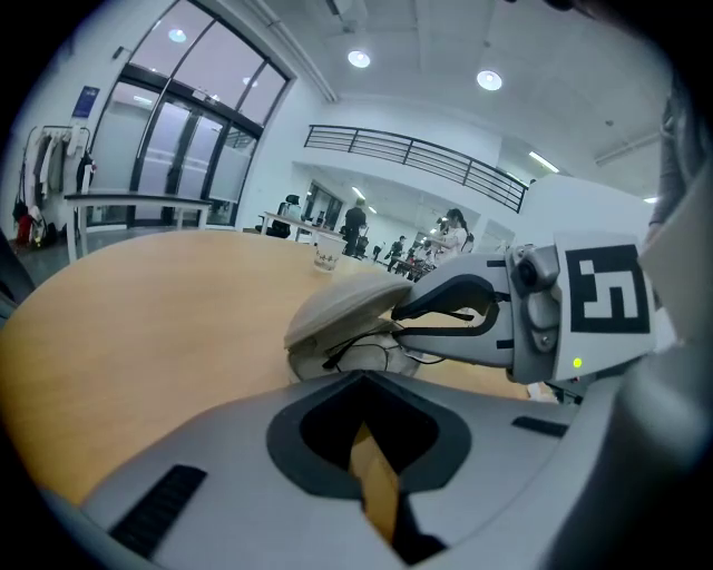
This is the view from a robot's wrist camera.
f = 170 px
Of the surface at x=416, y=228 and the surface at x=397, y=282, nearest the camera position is the surface at x=397, y=282.
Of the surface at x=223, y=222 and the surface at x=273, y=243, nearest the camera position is the surface at x=273, y=243.
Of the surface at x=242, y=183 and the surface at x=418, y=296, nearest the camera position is the surface at x=418, y=296.
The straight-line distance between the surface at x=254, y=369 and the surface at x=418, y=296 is 0.15 m.
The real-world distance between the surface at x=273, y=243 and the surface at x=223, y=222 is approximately 4.49 m.
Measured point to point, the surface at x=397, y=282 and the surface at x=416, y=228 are 5.45 m apart.
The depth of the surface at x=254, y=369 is 0.12 m.
